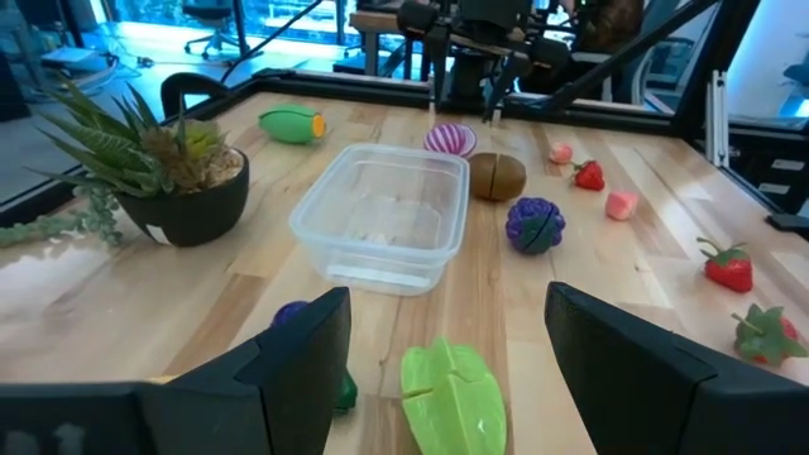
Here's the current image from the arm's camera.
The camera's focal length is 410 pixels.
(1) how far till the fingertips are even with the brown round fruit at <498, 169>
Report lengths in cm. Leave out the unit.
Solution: 31.9
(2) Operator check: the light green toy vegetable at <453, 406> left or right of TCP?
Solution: right
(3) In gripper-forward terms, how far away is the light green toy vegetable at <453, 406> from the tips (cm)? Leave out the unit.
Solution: 5.5
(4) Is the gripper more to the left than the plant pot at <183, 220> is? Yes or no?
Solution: No
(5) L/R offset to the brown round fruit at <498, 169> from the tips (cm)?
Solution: right by 8.1
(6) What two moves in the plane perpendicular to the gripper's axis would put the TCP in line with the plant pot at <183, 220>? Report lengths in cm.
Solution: left by 18.1 and down by 4.2
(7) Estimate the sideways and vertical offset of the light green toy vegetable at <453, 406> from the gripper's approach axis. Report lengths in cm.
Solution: right by 1.0 and down by 8.6
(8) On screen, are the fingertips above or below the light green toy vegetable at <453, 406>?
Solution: Above
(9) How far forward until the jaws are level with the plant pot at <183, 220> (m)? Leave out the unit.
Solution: 0.197
